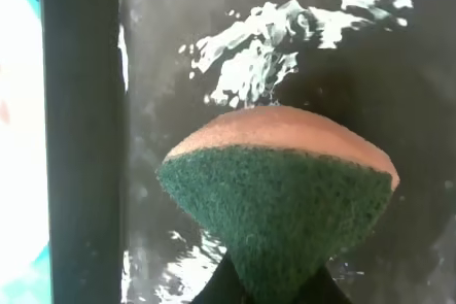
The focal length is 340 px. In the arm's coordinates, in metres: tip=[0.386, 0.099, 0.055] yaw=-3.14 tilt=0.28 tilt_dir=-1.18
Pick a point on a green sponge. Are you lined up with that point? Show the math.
Green sponge: pixel (288, 202)
Spot straight below the gripper: (285, 171)
Gap right in the image ≈ 0.006 m
Gap up in the image ≈ 0.021 m (as if seen from straight overhead; perspective puts the point's pixel below the landing spot)
Image right, in the arm's axes = (cos(yaw), sin(yaw)) = (cos(-3.14), sin(-3.14)) = (-1.000, -0.002)
Image up, in the arm's axes = (-sin(yaw), cos(yaw)) = (0.002, -1.000)
Move = gap right × image right + gap up × image up = 0.006 × (-1.000, -0.002) + 0.021 × (0.002, -1.000) = (-0.006, -0.021) m
Target = tip + move = (0.386, 0.099) + (-0.006, -0.021) = (0.380, 0.078) m
Length of the move = √((-0.006)² + (-0.021)²) = 0.022 m
Lined up (within 0.02 m)? 0.022 ≥ 0.02, so no
